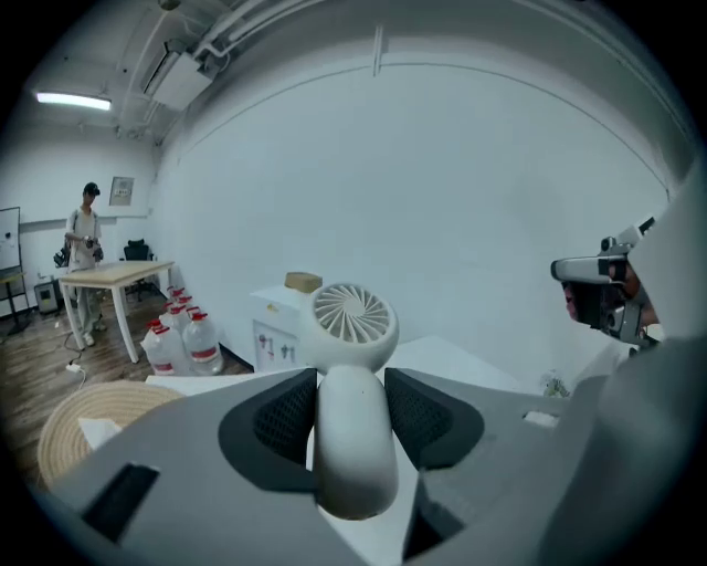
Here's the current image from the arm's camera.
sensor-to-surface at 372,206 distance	698 mm
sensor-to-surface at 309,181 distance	781 mm
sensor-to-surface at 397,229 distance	681 mm
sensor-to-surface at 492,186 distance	514 mm
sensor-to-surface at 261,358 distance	657 mm
